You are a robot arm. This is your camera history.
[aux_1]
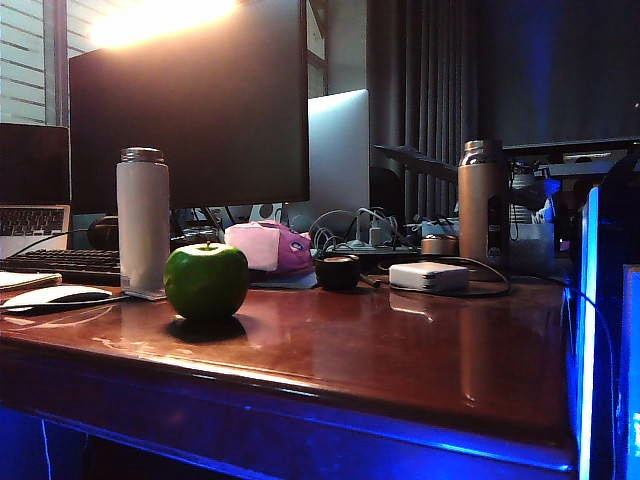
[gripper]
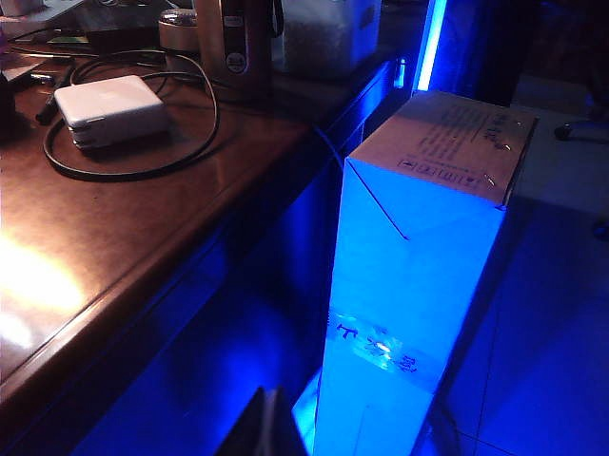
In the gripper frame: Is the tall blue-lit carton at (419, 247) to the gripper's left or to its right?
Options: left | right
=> right
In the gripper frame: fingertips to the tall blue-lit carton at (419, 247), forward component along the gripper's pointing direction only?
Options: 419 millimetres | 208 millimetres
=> 208 millimetres
